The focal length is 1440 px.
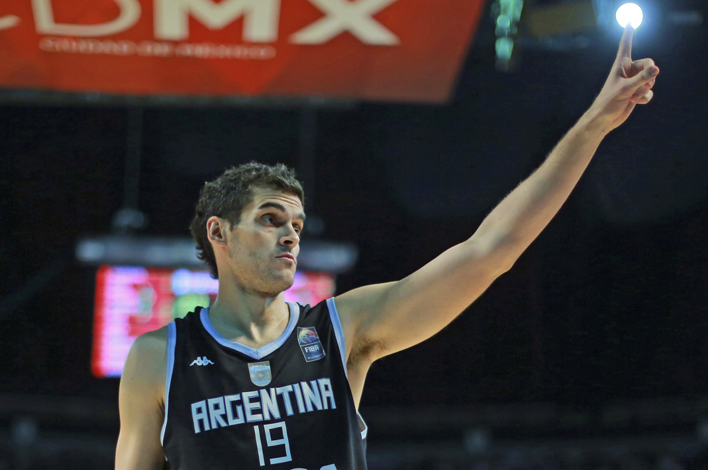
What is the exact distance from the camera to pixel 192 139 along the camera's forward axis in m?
18.6

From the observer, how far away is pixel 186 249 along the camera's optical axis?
1391cm

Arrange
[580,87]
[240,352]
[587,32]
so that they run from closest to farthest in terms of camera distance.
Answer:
[240,352] < [587,32] < [580,87]

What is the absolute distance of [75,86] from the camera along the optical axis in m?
8.62

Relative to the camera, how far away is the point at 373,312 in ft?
15.1

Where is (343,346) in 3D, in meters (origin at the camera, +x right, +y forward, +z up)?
(-0.03, 4.56, -0.35)

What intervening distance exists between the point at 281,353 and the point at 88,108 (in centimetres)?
1464

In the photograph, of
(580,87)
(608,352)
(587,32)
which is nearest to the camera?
(587,32)

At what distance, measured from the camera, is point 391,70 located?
8.52 m

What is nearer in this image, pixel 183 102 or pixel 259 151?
pixel 183 102

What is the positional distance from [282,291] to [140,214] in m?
13.8

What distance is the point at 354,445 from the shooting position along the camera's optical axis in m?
4.33

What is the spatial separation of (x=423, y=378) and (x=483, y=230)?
1517cm

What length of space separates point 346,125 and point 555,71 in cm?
394

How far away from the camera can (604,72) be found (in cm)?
1225

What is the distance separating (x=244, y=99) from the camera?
31.1 feet

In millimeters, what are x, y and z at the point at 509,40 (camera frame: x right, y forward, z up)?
(991, 9164, 1238)

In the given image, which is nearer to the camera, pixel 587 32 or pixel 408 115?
pixel 587 32

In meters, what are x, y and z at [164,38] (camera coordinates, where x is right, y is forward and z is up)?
(-1.07, 8.16, 1.11)

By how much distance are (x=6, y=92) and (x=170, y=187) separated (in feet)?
28.7

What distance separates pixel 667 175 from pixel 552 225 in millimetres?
3707

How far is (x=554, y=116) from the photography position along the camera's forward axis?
56.5 ft

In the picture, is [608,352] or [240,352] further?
[608,352]
